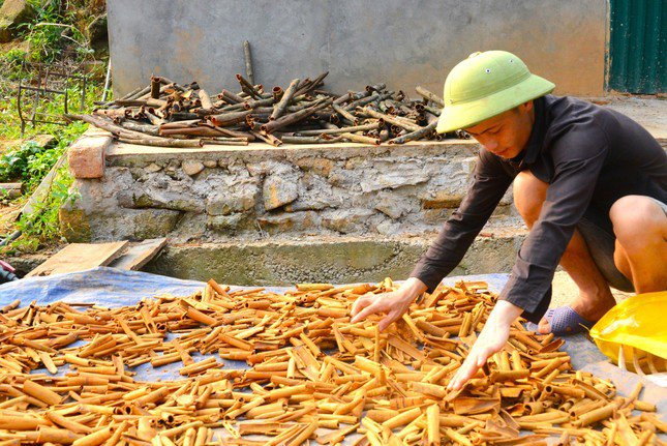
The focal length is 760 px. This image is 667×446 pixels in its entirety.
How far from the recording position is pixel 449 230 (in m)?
3.07

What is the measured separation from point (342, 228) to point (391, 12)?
211 cm

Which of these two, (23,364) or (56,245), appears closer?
(23,364)

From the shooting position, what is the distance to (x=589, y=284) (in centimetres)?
317

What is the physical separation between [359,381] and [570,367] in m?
0.81

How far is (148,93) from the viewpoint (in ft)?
20.3

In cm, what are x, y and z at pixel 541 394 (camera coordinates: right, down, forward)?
(69, 57, 253)

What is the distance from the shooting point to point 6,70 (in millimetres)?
9609

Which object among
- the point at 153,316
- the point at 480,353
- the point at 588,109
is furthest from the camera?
the point at 153,316

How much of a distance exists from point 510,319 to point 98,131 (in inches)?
151

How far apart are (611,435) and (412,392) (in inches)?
25.4

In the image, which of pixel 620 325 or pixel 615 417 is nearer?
pixel 615 417

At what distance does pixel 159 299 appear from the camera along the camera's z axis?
359cm

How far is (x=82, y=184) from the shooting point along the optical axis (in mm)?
4902

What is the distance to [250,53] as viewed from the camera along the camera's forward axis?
6.30 meters

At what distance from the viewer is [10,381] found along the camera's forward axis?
2715mm

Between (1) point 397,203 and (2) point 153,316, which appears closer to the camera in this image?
(2) point 153,316

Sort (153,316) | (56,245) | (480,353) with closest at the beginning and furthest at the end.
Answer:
(480,353) < (153,316) < (56,245)

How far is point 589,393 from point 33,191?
196 inches

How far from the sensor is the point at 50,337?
318cm

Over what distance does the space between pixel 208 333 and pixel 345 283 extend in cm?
193

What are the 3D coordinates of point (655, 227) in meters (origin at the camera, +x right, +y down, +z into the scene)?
(1.13, 0.01, 2.67)

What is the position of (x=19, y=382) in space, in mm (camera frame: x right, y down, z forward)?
(-1128, 571, 2717)
